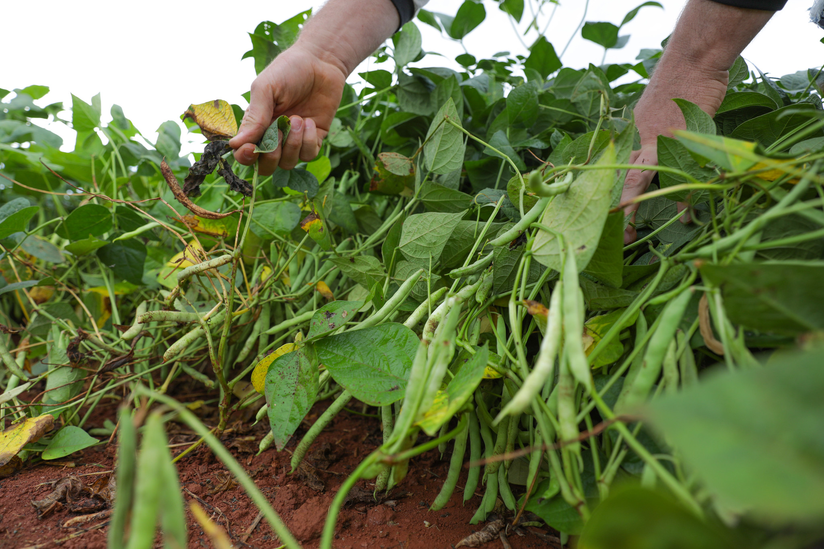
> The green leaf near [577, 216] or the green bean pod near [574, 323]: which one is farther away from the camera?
green leaf
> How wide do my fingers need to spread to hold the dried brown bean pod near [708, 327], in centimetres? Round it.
1
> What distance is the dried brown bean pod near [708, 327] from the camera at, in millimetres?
382
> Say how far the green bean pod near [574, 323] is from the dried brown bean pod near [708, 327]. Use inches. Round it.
4
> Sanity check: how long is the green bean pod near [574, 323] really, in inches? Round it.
4
